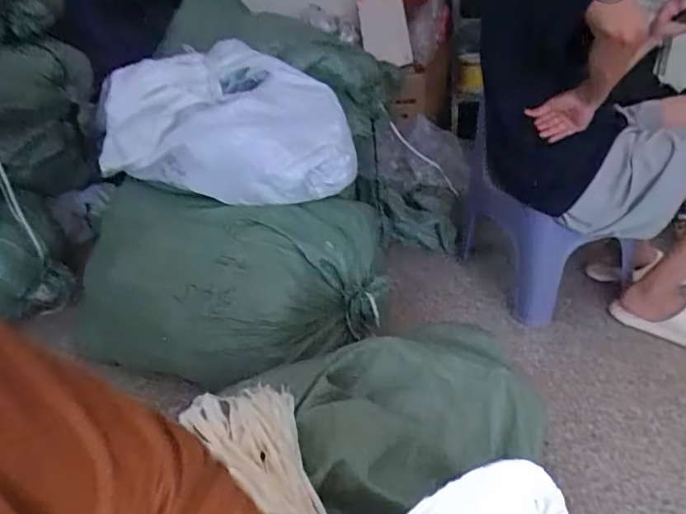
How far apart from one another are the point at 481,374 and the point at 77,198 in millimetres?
1485

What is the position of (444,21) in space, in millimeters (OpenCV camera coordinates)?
(333, -773, 1696)

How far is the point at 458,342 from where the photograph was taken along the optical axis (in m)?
1.004

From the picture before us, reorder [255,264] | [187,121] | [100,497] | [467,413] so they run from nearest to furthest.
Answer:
[100,497] < [467,413] < [255,264] < [187,121]

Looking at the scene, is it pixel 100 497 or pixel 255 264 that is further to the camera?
pixel 255 264

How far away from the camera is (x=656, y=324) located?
4.119 ft

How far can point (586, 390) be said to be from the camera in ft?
3.714

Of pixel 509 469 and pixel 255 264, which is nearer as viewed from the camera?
pixel 509 469

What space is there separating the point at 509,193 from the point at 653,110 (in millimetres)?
390

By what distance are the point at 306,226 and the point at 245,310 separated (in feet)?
0.801

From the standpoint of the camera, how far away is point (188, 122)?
128.3 centimetres

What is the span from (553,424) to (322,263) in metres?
0.600

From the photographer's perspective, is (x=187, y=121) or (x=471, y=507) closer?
(x=471, y=507)

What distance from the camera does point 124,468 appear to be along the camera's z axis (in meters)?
0.284

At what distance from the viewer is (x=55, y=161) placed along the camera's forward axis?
1794 millimetres

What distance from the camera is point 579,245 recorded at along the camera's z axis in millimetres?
1223

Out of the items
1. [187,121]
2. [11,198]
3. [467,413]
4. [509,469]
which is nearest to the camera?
[509,469]

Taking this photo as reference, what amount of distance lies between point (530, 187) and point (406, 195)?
51.7cm

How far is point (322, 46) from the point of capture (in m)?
1.514

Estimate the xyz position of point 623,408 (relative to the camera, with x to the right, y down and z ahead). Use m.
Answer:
(0.590, 0.320, 1.090)

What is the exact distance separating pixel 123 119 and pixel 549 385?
1202mm

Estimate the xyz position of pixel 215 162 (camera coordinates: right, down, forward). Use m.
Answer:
(-0.309, -0.229, 1.257)

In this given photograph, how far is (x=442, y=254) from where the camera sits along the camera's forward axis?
156.4cm
